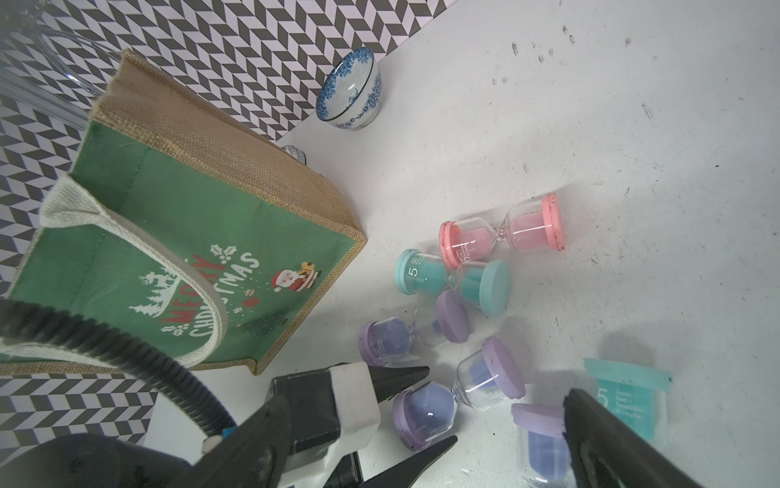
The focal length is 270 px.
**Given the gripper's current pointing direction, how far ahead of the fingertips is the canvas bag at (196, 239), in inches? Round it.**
Approximately 7 in.

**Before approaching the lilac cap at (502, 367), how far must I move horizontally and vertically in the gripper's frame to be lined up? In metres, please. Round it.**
Move the gripper 0.07 m right and 0.07 m down.

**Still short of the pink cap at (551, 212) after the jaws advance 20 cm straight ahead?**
Nope.

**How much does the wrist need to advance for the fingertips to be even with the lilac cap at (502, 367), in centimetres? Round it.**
8 cm.

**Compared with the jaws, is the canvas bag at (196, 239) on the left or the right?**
Going by the photo, left.

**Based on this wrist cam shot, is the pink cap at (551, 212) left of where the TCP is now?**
Nope.

